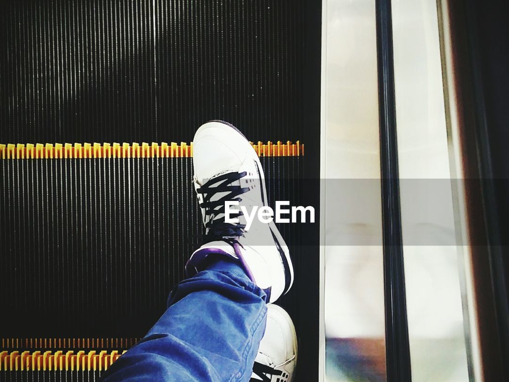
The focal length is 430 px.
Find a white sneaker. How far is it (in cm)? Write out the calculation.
Position in the image: (247, 189)
Endpoints: (207, 123), (270, 302)
Size in the image = √((270 - 207)² + (302 - 123)²) = 190 px
Actual size ≈ 28.7 cm
Depth = focal length × actual size / size in the image = 430 × 28.7 / 190 = 65.0 cm
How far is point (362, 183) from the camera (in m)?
0.547
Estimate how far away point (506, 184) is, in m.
0.353
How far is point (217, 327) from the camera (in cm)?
48.3
